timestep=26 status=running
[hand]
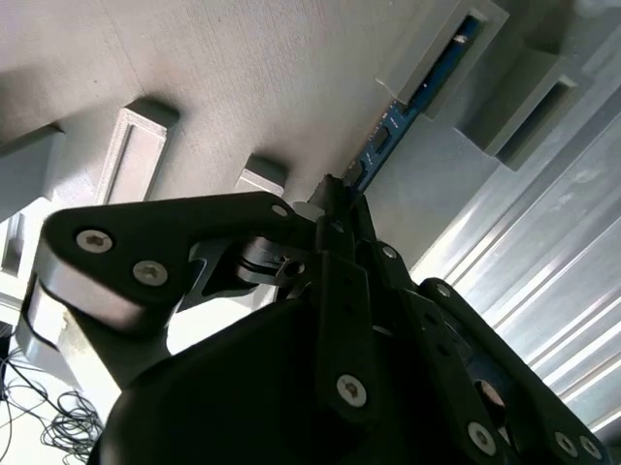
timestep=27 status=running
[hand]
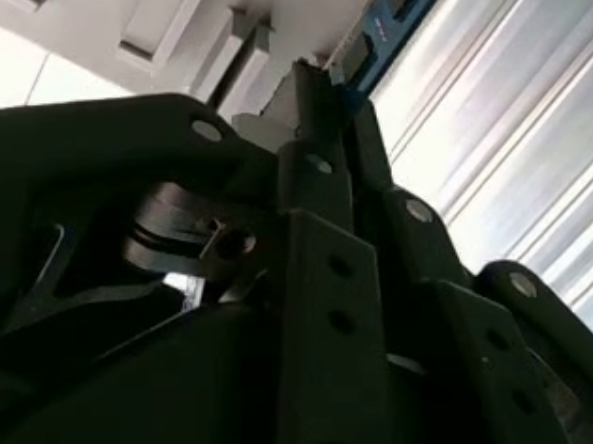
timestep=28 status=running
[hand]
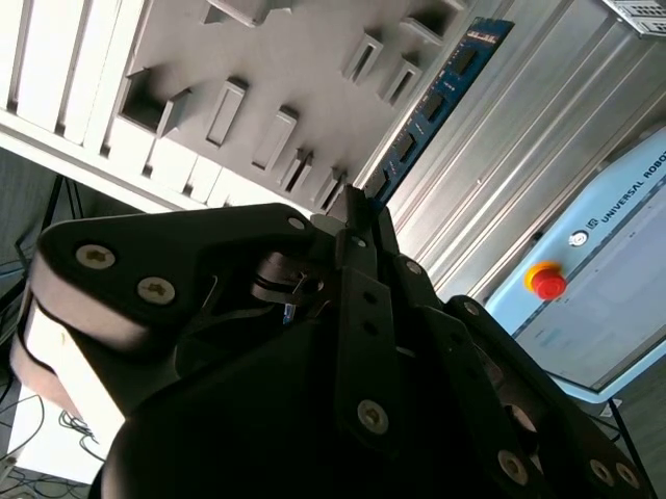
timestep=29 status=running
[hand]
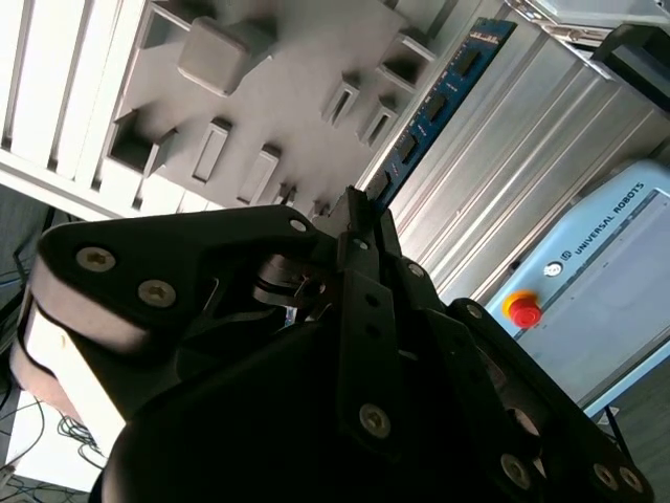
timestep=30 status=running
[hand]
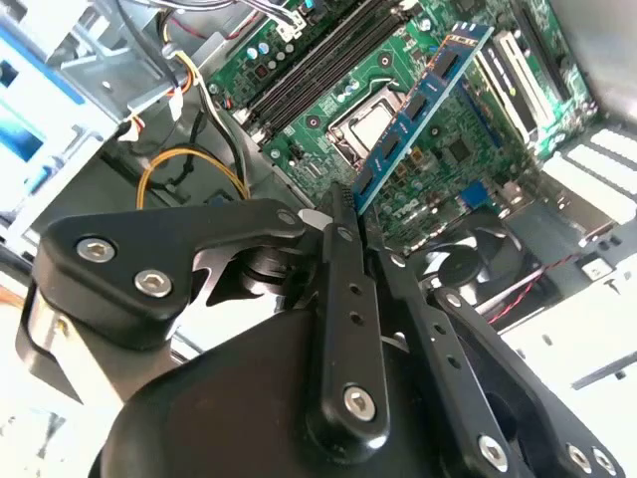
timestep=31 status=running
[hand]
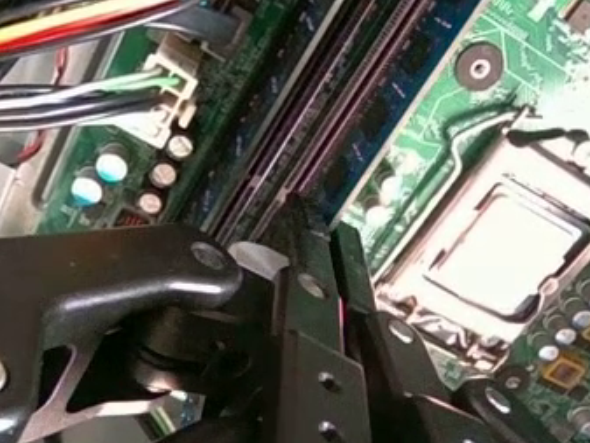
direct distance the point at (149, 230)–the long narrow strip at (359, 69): 8 cm.
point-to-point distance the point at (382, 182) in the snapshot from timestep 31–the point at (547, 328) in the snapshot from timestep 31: 7 cm.
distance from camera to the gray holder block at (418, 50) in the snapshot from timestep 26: 12 cm.
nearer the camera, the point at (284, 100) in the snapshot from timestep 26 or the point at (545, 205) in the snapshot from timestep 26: The point at (284, 100) in the snapshot from timestep 26.
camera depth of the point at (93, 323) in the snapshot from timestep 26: 7 cm.
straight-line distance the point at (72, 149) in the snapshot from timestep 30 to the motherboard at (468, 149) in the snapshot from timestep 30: 30 cm.
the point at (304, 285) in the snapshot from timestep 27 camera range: 9 cm.
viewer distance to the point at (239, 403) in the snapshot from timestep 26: 6 cm.
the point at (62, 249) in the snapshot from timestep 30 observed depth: 7 cm.
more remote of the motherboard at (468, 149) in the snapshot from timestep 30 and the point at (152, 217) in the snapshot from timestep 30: The motherboard at (468, 149) in the snapshot from timestep 30.
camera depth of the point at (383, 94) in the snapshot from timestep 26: 14 cm.
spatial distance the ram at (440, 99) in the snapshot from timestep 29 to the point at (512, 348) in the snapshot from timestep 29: 9 cm.
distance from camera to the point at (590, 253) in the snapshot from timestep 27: 34 cm.
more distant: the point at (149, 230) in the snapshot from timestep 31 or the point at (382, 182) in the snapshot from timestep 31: The point at (382, 182) in the snapshot from timestep 31.
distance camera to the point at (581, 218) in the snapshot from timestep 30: 29 cm.
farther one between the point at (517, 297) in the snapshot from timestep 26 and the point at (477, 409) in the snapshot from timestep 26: The point at (517, 297) in the snapshot from timestep 26.
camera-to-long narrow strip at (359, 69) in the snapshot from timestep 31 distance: 17 cm.
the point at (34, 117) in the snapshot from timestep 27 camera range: 10 cm.
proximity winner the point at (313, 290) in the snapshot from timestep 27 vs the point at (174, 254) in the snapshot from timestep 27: The point at (313, 290) in the snapshot from timestep 27.
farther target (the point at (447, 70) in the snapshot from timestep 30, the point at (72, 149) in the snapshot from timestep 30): The point at (72, 149) in the snapshot from timestep 30.
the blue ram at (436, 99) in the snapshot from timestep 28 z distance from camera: 15 cm.
